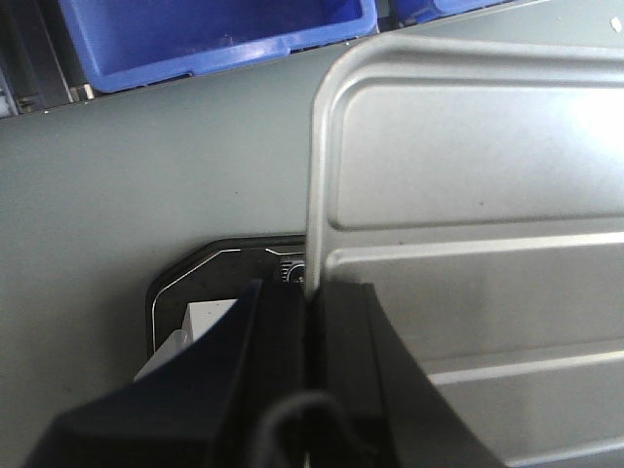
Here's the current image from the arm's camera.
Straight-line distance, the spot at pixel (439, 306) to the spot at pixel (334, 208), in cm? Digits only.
5.2
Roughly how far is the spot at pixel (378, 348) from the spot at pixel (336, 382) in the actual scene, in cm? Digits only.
1.5
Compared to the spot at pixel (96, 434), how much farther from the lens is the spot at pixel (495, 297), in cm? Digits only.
10.8
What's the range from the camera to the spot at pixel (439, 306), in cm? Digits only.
16.0
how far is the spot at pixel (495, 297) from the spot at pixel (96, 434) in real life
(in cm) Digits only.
14.1
